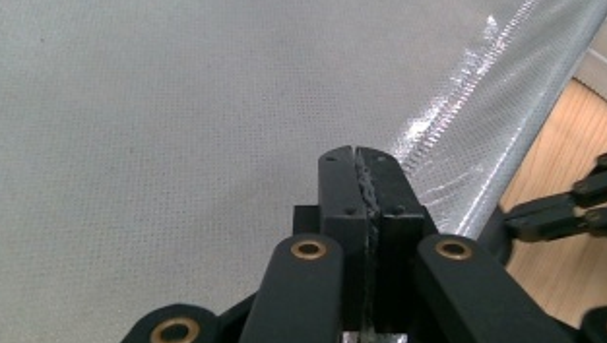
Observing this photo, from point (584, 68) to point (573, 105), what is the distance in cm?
3.8

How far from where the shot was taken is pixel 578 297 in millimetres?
301

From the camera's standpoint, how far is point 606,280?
1.014 feet

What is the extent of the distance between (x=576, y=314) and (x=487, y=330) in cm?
30.5

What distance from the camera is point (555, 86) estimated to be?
0.429ft

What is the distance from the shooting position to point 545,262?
1.023ft

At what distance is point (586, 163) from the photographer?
1.183ft

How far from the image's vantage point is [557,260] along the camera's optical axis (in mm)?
313

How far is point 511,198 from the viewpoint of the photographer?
0.335m

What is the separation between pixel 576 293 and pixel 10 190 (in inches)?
13.81

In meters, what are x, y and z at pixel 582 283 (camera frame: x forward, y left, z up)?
(0.306, -0.208, -0.084)

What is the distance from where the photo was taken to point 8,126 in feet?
0.532

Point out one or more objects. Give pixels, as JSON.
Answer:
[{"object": "mesh", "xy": [144, 92]}]

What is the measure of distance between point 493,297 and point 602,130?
0.406 meters

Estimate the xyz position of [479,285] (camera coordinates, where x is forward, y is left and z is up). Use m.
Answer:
(0.065, -0.028, -0.018)
